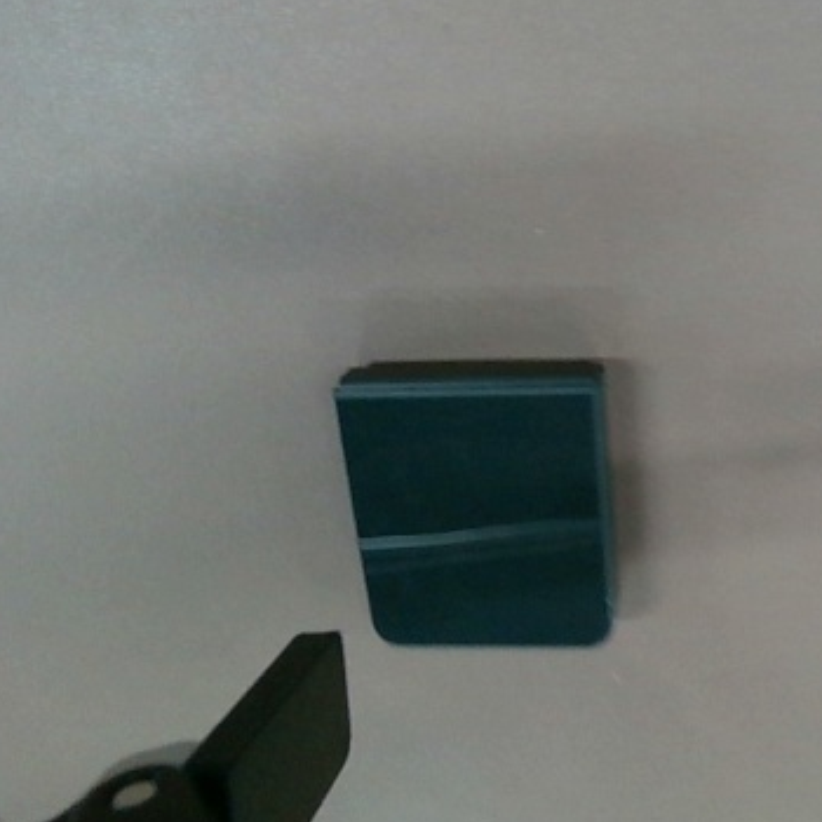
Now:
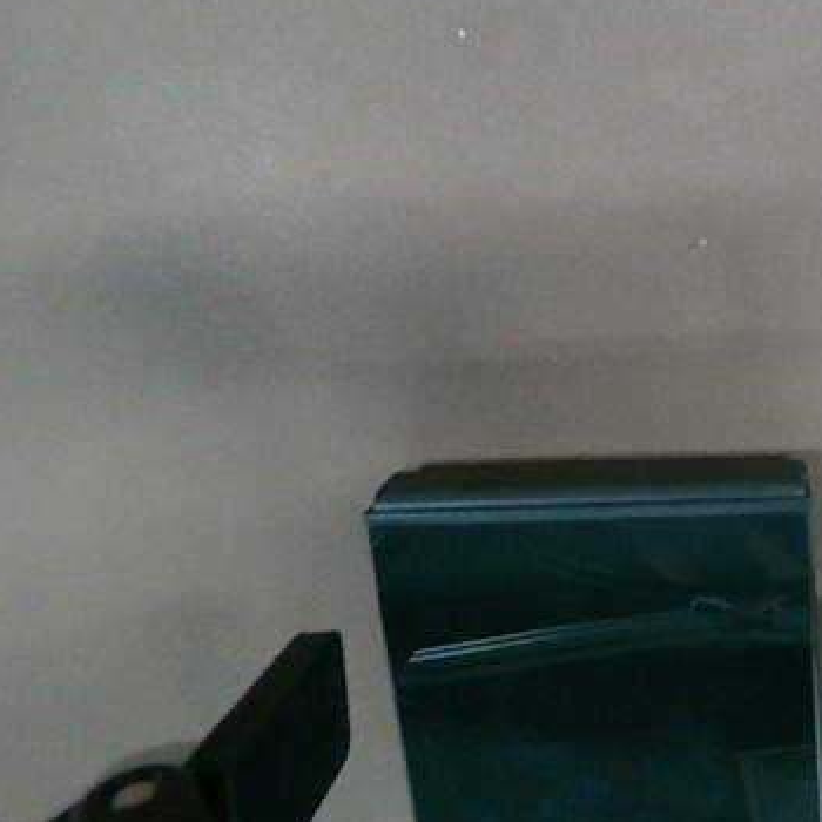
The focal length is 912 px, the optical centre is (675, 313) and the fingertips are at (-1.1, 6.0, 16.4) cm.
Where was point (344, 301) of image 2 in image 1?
[310, 228]
